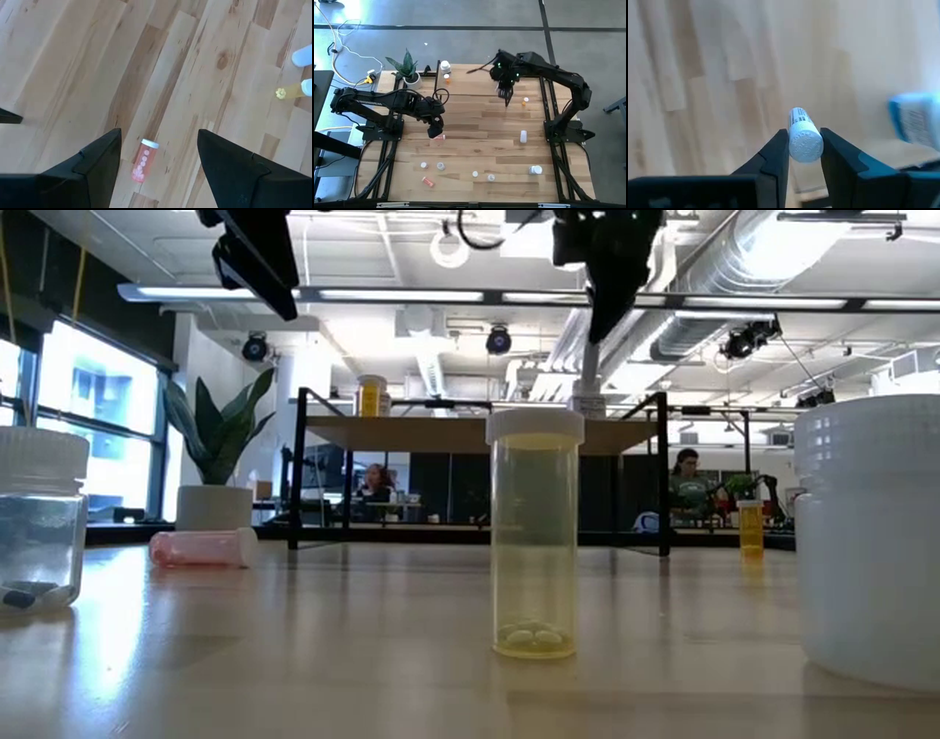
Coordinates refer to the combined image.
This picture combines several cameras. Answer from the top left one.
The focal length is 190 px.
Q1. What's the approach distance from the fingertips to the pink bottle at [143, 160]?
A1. 154 millimeters.

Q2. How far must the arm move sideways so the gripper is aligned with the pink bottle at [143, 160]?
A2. 15 millimeters to the left.

